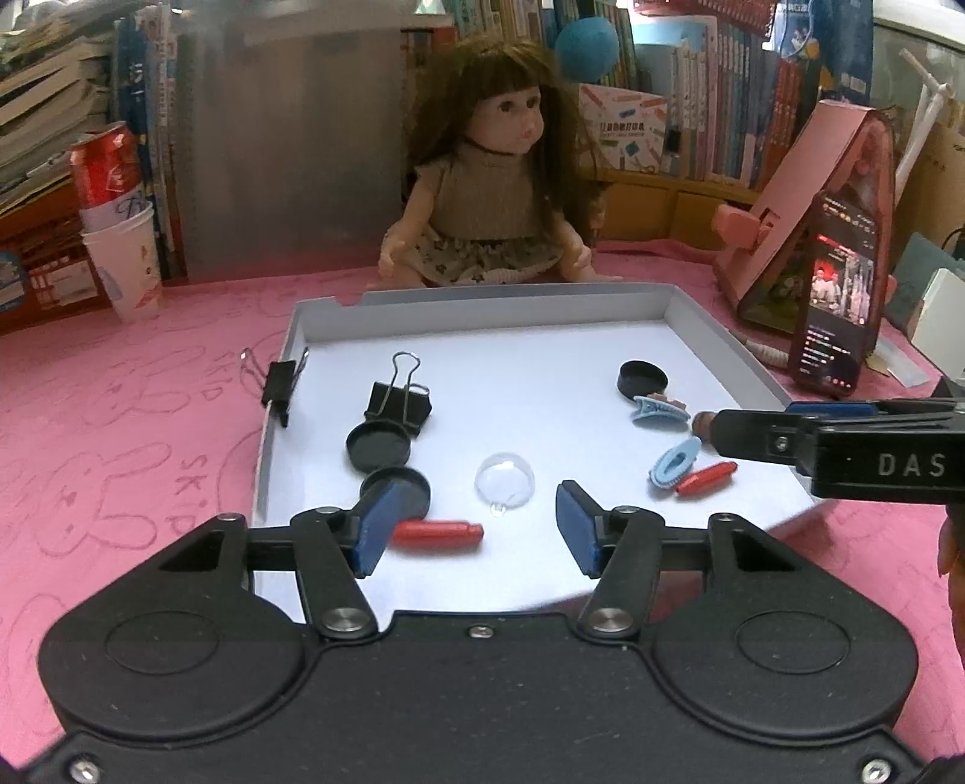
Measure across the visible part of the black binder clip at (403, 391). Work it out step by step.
Actual span ≈ 3.2 cm
Opposite edges: (376, 382), (429, 400)
Span in the image = √((429 - 376)² + (400 - 382)²) = 56 px
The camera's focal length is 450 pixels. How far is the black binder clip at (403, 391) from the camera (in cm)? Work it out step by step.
Depth = focal length × actual span / span in the image = 450 × 3.2 / 56 = 25.7 cm
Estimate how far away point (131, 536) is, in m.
0.169
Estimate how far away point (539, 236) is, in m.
0.382
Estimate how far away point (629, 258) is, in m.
0.474
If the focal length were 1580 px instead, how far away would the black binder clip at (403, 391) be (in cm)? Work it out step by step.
Depth = focal length × actual span / span in the image = 1580 × 3.2 / 56 = 90.3 cm
